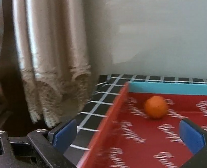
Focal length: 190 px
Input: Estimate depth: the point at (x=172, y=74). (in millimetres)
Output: The distance between the lens and the point at (x=172, y=74) is 525 millimetres.
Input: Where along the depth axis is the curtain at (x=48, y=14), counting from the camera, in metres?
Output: The curtain at (x=48, y=14) lies at roughly 0.484 metres from the camera.
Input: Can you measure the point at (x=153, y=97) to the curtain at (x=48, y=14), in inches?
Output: The straight-line distance between the point at (x=153, y=97) and the curtain at (x=48, y=14) is 14.3 inches.
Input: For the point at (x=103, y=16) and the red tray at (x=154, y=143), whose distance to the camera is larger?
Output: Ranking the point at (x=103, y=16) and the red tray at (x=154, y=143) by depth, the farther comes out as the point at (x=103, y=16).
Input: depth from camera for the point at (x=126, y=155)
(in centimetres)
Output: In camera coordinates, the point at (x=126, y=155) has a depth of 24.9 centimetres.
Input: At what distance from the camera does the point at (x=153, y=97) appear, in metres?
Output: The point at (x=153, y=97) lies at roughly 0.315 metres from the camera.
